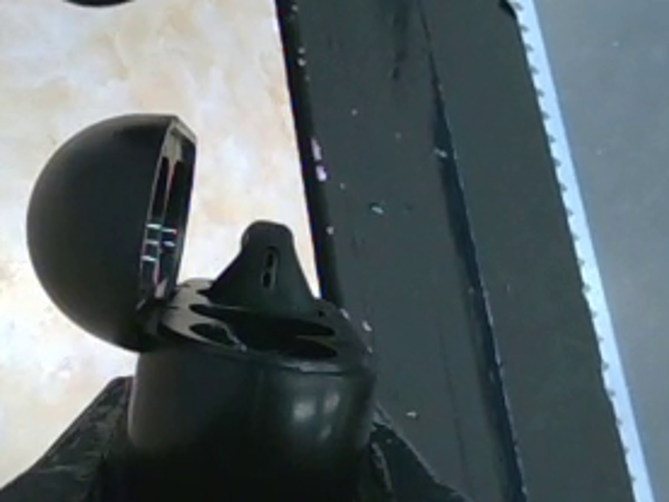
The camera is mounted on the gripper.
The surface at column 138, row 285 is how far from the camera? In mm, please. Approximately 117 mm.
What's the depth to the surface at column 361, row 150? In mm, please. The camera is 395 mm from the surface at column 361, row 150.
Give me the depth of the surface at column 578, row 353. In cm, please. 41.2 cm or so.
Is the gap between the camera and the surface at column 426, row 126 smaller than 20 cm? No.
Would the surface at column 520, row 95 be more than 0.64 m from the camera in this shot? No.
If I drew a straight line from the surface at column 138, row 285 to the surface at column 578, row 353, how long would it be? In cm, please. Estimated: 31.8 cm.
